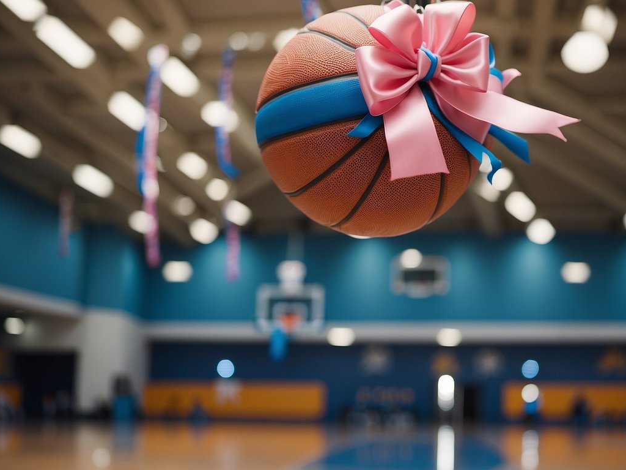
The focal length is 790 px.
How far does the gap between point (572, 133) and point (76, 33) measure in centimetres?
953

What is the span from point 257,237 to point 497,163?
23125 millimetres

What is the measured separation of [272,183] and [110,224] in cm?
522

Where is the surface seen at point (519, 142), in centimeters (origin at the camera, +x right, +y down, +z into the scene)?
(54, -24, 205)

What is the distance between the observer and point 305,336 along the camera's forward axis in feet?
78.1

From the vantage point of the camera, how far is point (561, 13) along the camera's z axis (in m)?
12.1

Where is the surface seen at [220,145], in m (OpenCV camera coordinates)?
(-1.46, -1.41, 12.47)

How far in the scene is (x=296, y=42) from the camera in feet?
7.04

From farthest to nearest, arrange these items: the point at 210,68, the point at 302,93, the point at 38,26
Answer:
1. the point at 210,68
2. the point at 38,26
3. the point at 302,93

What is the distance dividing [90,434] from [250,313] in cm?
992

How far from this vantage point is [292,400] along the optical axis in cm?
2493

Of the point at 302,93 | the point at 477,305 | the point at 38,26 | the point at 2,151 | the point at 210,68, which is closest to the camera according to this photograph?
the point at 302,93

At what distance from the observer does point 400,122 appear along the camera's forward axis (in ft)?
5.95

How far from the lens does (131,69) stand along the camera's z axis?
45.0 feet

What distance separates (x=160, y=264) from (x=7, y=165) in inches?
306

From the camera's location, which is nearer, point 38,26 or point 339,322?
point 38,26

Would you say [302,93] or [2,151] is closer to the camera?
[302,93]

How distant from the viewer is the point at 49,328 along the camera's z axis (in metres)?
22.4

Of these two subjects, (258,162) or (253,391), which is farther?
(253,391)

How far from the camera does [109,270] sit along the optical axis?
22.8m

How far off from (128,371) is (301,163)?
22.4 metres

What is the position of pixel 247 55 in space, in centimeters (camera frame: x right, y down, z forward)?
(-112, -307, 1353)

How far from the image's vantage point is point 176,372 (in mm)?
25522
